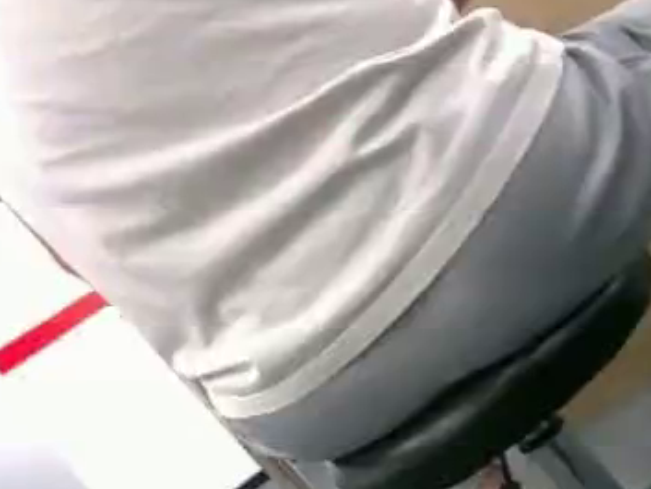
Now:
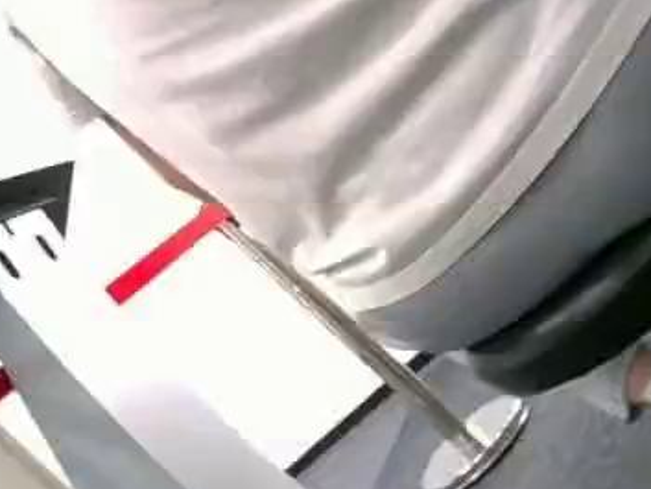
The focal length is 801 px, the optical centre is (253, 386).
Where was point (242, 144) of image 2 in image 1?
[132, 254]
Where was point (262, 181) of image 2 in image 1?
[149, 290]
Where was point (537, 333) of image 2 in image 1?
[396, 453]
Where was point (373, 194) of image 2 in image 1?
[251, 314]
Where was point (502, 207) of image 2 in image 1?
[365, 341]
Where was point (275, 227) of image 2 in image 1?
[157, 333]
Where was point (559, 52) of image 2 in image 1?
[421, 214]
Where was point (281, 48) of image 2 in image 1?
[176, 174]
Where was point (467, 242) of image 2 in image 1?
[333, 368]
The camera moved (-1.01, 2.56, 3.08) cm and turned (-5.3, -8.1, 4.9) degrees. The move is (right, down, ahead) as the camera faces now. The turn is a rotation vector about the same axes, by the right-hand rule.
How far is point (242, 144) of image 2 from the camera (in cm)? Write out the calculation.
Match in image 1: (132, 254)
Lens distortion: small
Corrected for the turn = (132, 254) rotated by (5.3, 8.1, -4.9) degrees = (231, 185)
Disparity in y = 185 − 144 = 41 px
Pixels from centre = 185 − 386 = -201 px
Depth = (focal length × move down − pixels from centre × move ahead) / disparity = (801 × 2.56 − (-201) × 3.08) / 41 = (2050.56 − (-619.08)) / 41 = 2669.64 / 41 = 65.1 cm
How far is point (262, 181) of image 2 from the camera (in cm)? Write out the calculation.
Match in image 1: (149, 290)
Lens distortion: small
Corrected for the turn = (149, 290) rotated by (5.3, 8.1, -4.9) degrees = (251, 219)
Disparity in y = 219 − 181 = 38 px
Pixels from centre = 219 − 386 = -167 px
Depth = (focal length × move down − pixels from centre × move ahead) / disparity = (801 × 2.56 − (-167) × 3.08) / 38 = (2050.56 − (-514.36)) / 38 = 2564.92 / 38 = 67.5 cm
